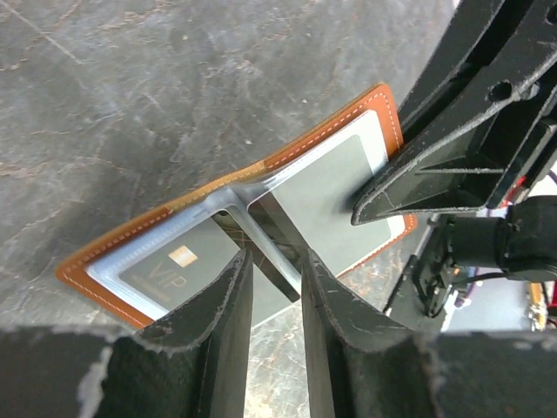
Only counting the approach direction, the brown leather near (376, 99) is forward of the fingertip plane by 4.4 cm.
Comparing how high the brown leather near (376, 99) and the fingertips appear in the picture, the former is higher.
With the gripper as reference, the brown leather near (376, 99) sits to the right.
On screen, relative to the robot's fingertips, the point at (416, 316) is lower.
